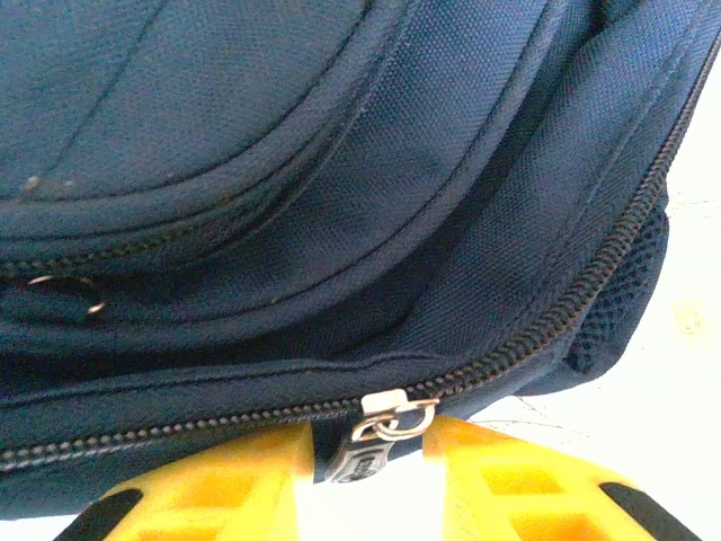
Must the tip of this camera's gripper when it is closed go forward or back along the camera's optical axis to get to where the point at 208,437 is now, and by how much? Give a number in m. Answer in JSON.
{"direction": "back", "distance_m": 0.022}

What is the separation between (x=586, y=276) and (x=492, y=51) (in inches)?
1.96

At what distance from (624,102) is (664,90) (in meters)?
0.010

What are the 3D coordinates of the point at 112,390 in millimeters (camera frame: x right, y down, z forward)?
(-38, 18, 66)

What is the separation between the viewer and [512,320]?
0.089 metres

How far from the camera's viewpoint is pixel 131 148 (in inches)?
2.59

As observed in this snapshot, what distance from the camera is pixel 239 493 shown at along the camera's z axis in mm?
66

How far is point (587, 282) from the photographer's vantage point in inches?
3.52

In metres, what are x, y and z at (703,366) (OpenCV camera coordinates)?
(0.169, 0.048, 0.216)

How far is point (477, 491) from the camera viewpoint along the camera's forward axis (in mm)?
61

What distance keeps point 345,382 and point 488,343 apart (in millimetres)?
30

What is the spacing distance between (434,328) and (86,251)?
6.5 centimetres

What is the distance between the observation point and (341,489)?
16.9cm

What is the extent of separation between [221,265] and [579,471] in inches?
2.74

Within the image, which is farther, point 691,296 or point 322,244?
point 691,296

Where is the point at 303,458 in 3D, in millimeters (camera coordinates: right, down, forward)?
(-11, 34, 79)

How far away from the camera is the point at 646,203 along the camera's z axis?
0.095 meters

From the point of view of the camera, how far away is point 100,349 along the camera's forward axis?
0.252 ft

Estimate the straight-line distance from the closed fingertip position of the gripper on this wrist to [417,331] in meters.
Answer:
0.025

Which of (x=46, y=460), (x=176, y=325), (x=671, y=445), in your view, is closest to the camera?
(x=46, y=460)

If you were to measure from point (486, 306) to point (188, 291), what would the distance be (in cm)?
5.9

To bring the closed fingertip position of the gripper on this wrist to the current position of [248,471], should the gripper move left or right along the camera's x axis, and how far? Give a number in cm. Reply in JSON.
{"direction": "left", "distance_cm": 2.0}

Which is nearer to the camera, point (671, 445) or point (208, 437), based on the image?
point (208, 437)

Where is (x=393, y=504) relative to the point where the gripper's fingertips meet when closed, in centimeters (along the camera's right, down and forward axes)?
(1.1, 5.6, 7.9)

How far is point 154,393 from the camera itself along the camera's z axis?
0.219 ft

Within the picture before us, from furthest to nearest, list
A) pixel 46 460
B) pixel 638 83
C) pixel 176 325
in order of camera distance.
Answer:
pixel 638 83 > pixel 176 325 > pixel 46 460

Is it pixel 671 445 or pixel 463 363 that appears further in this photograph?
pixel 671 445
